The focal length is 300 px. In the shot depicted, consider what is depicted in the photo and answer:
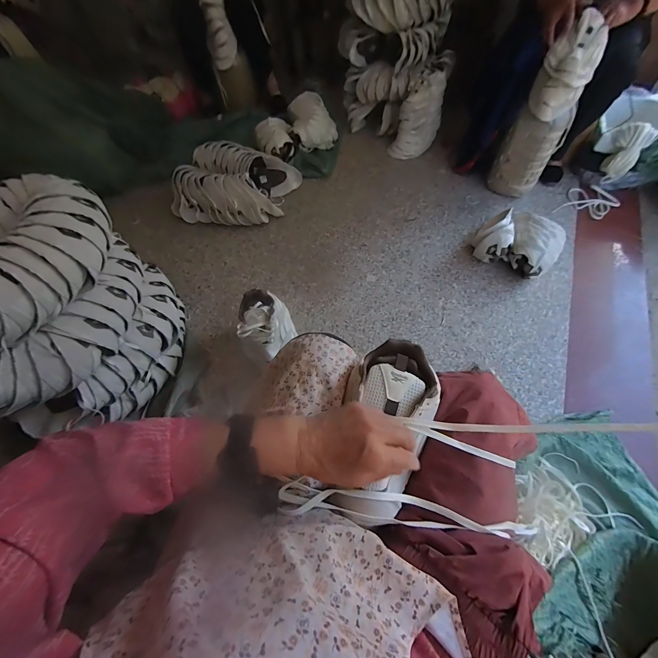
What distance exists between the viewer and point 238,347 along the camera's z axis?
969 millimetres

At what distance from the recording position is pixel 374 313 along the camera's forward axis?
0.992 metres

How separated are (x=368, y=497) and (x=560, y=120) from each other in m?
1.359

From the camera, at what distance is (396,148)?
55.87 inches

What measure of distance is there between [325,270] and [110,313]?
25.84 inches

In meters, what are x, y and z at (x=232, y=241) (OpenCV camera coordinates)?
(-0.375, -0.340, 1.180)

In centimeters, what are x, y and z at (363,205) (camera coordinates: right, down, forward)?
(14.5, -51.8, 126.1)

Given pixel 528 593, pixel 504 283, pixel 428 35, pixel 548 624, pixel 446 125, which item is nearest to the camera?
pixel 528 593

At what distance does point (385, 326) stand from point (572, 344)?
824 millimetres

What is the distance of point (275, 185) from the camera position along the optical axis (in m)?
1.312

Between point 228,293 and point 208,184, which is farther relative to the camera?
point 208,184

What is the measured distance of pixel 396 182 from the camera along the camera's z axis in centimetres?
131.6

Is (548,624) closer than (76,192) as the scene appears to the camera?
Yes

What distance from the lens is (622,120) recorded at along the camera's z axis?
1.191m

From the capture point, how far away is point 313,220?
1.225 m

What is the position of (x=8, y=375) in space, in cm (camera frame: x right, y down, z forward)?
(-59.4, 8.6, 56.2)

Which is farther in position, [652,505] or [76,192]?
[652,505]

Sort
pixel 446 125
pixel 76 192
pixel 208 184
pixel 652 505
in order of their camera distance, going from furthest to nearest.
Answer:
pixel 446 125 → pixel 208 184 → pixel 652 505 → pixel 76 192

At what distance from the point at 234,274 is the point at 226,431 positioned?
34.98 inches

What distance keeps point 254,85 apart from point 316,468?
1909 mm

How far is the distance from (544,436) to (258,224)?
45.89 inches

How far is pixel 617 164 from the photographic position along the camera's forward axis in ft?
3.947

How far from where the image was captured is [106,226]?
2.080 ft
